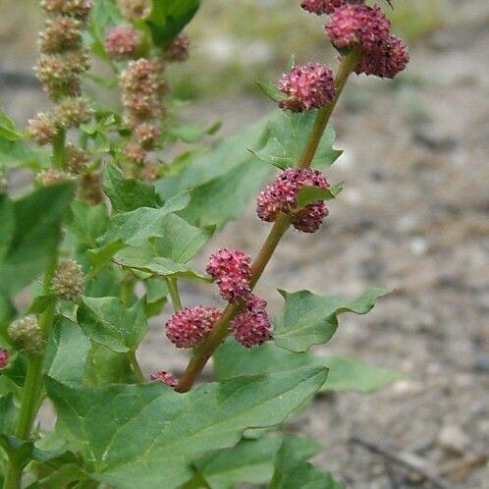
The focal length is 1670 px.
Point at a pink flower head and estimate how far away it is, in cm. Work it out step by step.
Position in the image: (289, 199)
Opposite edges: (257, 202), (328, 188)
Size in the image = √((328 - 257)² + (202 - 188)²) = 72 px
Physical size ≈ 1.5 cm
Depth = focal length × physical size / size in the image = 1670 × 1.5 / 72 = 34.8 cm
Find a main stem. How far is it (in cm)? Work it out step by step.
Position in the image: (273, 236)
Opposite edges: (188, 389), (358, 53)
Size in the image = √((358 - 188)² + (389 - 53)²) = 377 px
Physical size ≈ 8.3 cm
Depth = focal length × physical size / size in the image = 1670 × 8.3 / 377 = 36.8 cm
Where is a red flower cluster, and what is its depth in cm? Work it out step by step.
Position in the image: (142, 105)
Opposite edges: (139, 164), (144, 59)
Size in the image = √((144 - 139)² + (164 - 59)²) = 105 px
Physical size ≈ 2.6 cm
Depth = focal length × physical size / size in the image = 1670 × 2.6 / 105 = 41.4 cm
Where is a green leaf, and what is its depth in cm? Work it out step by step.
Position in the image: (293, 360)
Opposite edges: (214, 356), (399, 378)
Size in the image = √((399 - 214)² + (378 - 356)²) = 186 px
Physical size ≈ 5.3 cm
Depth = focal length × physical size / size in the image = 1670 × 5.3 / 186 = 47.6 cm
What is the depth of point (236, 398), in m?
0.362
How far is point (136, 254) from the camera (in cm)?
37.3
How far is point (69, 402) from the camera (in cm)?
36.3
